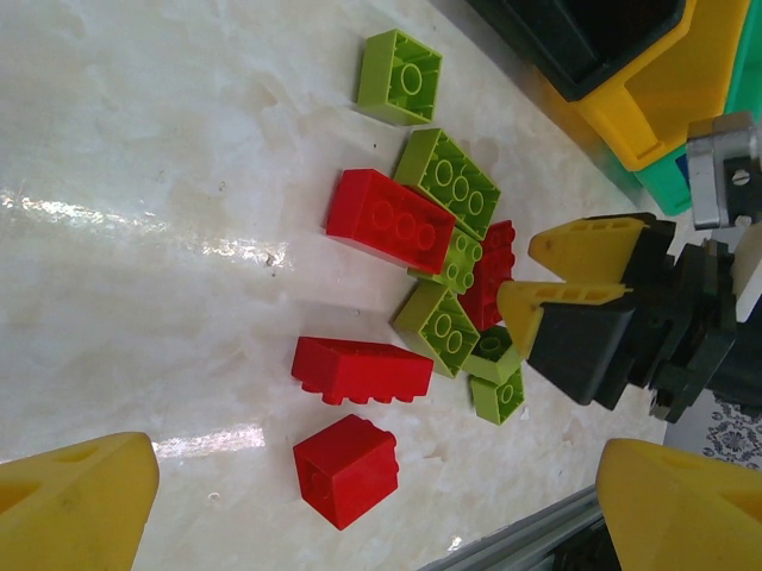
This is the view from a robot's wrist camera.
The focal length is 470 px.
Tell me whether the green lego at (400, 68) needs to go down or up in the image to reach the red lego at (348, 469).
down
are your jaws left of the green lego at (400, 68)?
yes
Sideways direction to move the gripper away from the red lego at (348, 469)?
right
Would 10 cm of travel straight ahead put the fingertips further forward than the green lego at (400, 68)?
no
